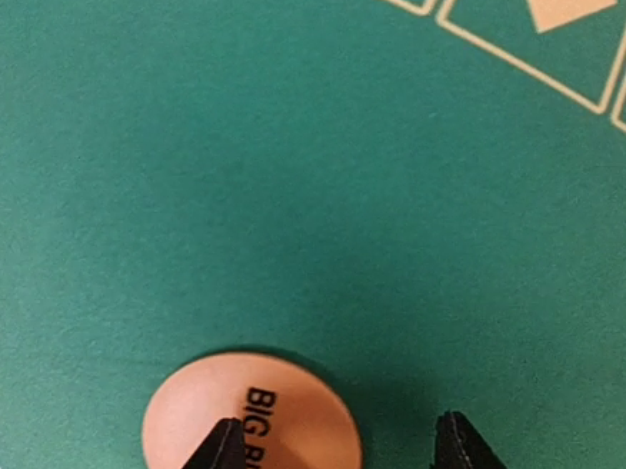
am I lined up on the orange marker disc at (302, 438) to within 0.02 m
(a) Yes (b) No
(a) Yes
